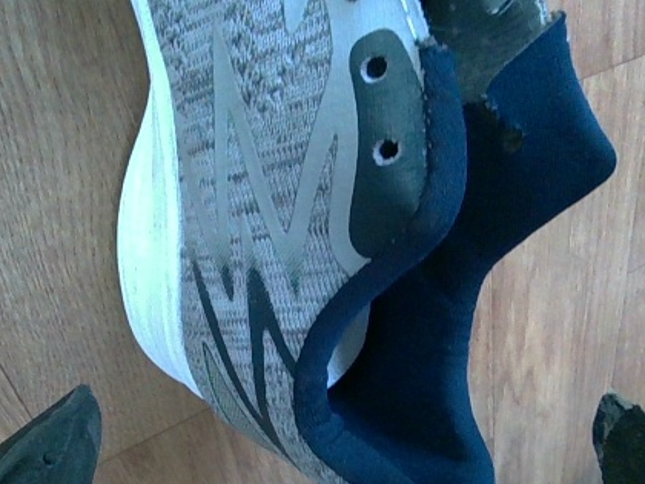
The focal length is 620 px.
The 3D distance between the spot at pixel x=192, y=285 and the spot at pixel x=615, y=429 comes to 3.8 inches.
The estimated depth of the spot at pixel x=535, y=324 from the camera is 14.1 inches.
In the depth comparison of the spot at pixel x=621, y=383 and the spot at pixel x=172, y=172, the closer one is the spot at pixel x=172, y=172.
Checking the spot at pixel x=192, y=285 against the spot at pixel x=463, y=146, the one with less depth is the spot at pixel x=463, y=146.
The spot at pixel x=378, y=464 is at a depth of 5.4 inches.
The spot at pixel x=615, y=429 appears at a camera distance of 3.8 inches.
